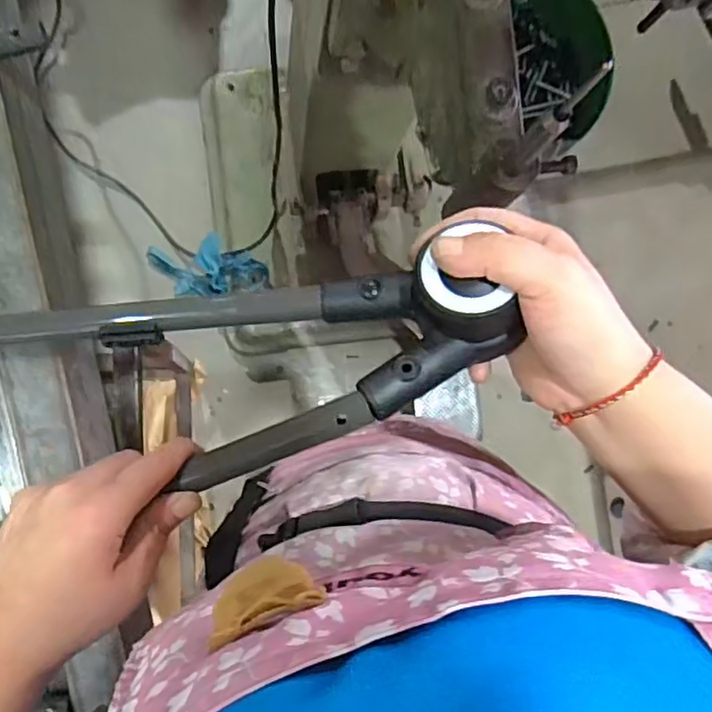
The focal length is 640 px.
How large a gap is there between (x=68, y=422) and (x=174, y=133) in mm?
1055

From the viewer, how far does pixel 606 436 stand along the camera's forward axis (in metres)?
0.320

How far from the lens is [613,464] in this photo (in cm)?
32.8

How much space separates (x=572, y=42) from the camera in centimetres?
59.5

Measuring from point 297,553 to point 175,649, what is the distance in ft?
0.276

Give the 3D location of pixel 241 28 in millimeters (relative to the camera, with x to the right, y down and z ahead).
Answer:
(-246, -663, 1379)

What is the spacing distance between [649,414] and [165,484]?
0.239 meters

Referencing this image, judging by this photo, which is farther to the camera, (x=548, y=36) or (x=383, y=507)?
(x=548, y=36)

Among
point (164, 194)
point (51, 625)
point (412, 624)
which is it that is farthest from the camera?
point (164, 194)

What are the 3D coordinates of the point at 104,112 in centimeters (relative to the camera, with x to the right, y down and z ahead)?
(-53.8, -50.2, 136.7)

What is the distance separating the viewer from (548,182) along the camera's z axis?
151.2 cm

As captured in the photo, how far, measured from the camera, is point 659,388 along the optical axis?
1.014ft

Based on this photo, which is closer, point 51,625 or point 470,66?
point 51,625

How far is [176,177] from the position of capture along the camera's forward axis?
1346 millimetres

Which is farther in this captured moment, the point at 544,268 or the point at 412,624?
the point at 544,268

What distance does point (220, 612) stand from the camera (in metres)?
0.239

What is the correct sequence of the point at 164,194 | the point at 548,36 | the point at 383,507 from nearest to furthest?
the point at 383,507 < the point at 548,36 < the point at 164,194

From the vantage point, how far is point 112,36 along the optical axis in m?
1.381

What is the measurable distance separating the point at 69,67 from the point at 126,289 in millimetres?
468

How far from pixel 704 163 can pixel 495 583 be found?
154.8cm

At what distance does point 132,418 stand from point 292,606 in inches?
17.27

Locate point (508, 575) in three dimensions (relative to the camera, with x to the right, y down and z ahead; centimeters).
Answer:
(4.9, 7.4, 20.9)

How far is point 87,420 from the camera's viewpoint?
0.483 metres
